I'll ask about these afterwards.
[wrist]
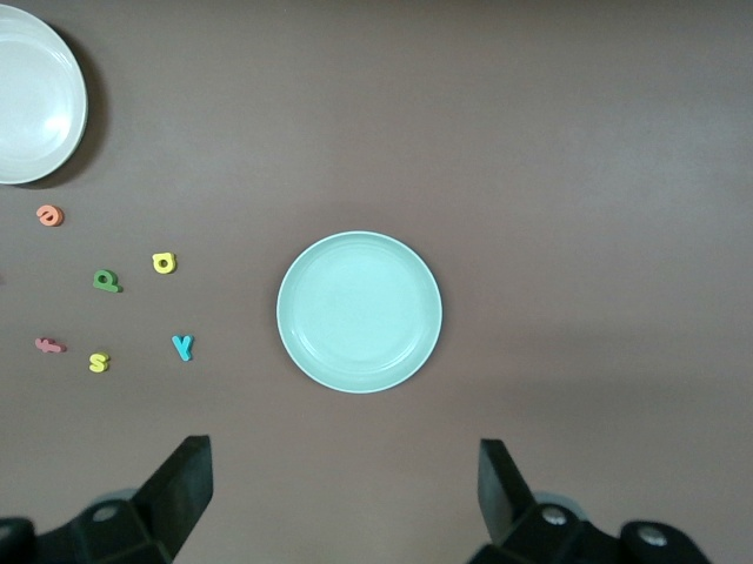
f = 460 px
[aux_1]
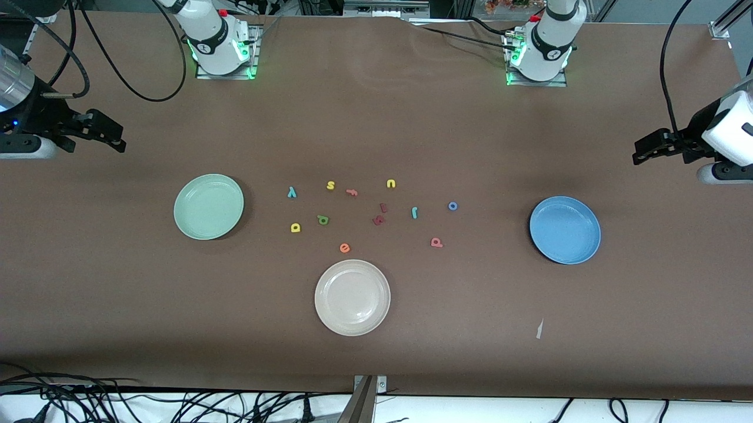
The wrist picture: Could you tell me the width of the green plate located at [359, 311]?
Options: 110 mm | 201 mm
201 mm
